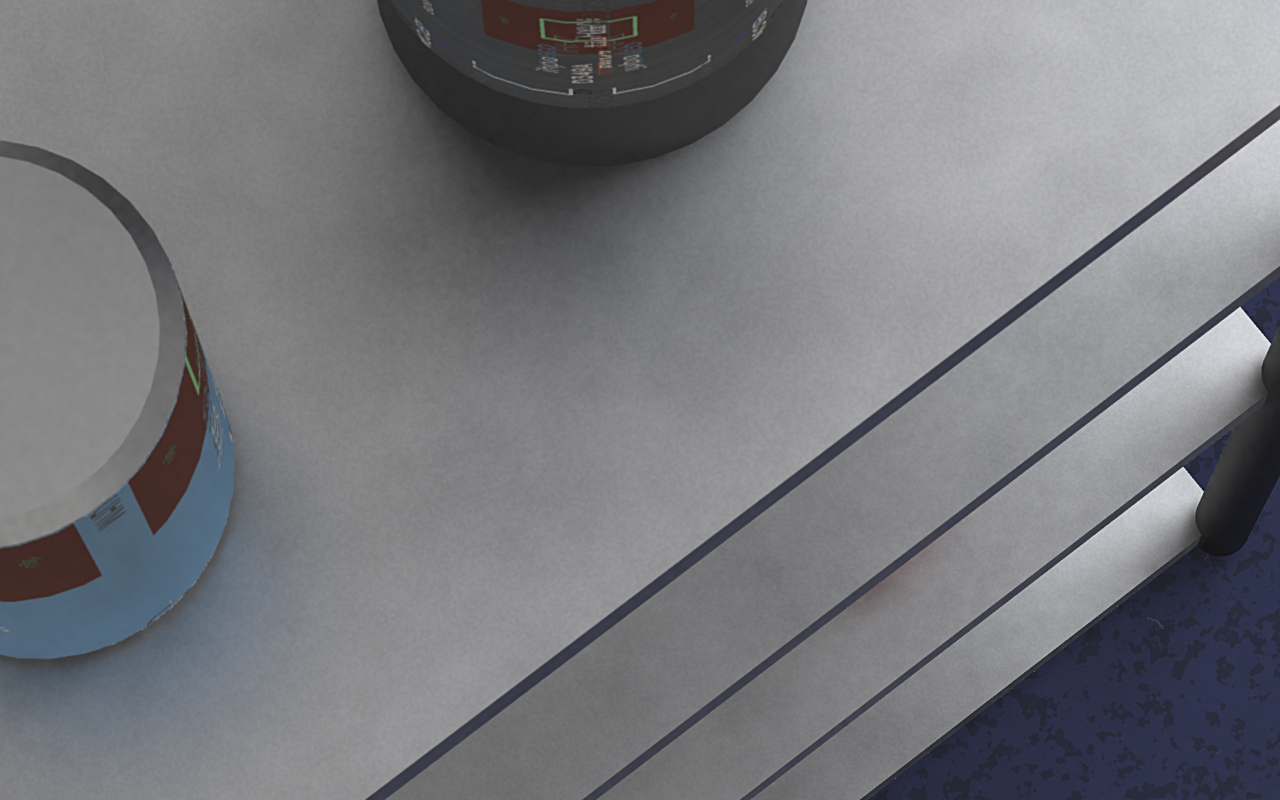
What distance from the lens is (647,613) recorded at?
1.177 metres

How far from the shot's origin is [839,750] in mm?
1540

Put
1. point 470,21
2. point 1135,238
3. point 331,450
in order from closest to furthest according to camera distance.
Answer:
point 470,21, point 331,450, point 1135,238

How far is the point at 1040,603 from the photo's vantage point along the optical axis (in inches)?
61.04

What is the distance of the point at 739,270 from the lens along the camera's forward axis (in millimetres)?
1007

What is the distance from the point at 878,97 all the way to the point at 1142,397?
1.237 feet

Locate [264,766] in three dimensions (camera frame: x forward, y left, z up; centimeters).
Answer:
(98.4, 7.2, -7.0)

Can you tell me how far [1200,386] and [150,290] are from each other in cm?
53.9

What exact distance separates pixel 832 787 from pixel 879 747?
0.061 ft

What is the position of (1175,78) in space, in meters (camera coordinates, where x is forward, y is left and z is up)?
(1.015, -0.106, 0.064)

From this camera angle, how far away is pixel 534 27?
3.042ft

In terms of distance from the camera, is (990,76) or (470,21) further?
(990,76)

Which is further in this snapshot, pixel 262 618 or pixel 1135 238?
pixel 1135 238

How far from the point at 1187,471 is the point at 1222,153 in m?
0.565

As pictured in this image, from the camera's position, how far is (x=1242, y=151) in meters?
1.202

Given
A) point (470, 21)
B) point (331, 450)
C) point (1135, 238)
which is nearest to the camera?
point (470, 21)

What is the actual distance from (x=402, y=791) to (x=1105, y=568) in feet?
1.420

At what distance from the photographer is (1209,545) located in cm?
155.8

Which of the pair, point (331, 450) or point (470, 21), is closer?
point (470, 21)

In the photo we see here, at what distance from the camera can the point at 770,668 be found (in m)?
1.360

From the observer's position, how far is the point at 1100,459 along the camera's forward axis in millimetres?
1373

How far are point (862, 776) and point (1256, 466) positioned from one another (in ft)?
0.553

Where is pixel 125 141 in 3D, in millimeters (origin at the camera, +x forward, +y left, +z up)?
(1014, 102, 51)
